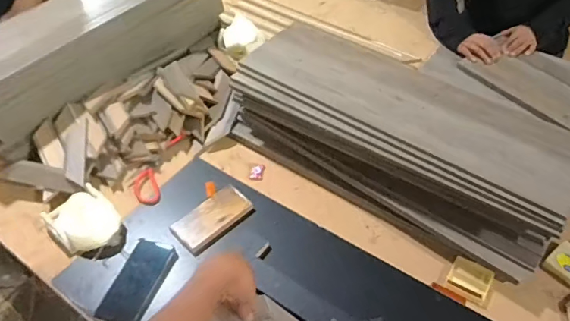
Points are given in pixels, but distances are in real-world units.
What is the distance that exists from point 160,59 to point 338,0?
1.993ft

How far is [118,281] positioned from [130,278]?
0.021 metres

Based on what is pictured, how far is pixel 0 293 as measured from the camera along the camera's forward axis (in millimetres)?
1701

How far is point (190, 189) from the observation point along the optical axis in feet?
3.175

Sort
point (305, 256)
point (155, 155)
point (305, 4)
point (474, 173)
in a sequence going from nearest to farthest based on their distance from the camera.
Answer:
1. point (474, 173)
2. point (305, 256)
3. point (155, 155)
4. point (305, 4)

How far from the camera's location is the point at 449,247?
80.9cm

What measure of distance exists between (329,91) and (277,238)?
1.009ft

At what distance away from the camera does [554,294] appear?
0.760 m

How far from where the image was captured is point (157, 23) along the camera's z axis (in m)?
1.168

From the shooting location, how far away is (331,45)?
982mm

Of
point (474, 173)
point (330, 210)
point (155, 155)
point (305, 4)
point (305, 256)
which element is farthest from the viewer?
point (305, 4)

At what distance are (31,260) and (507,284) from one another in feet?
2.856

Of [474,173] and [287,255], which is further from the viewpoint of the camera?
[287,255]

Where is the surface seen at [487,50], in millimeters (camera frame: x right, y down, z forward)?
(540, -293, 1174)

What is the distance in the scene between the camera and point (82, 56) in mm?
1061

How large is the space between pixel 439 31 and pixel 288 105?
647mm

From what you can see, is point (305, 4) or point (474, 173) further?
point (305, 4)

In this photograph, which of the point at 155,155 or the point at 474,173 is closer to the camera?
the point at 474,173

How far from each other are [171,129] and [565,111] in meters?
0.908

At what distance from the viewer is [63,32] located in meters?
1.056

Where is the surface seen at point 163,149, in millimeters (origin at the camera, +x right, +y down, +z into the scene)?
(-268, -23, 1023)

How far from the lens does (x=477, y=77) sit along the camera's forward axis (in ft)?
3.744

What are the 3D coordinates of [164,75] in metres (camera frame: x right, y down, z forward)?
(-0.284, -0.202, 1.102)
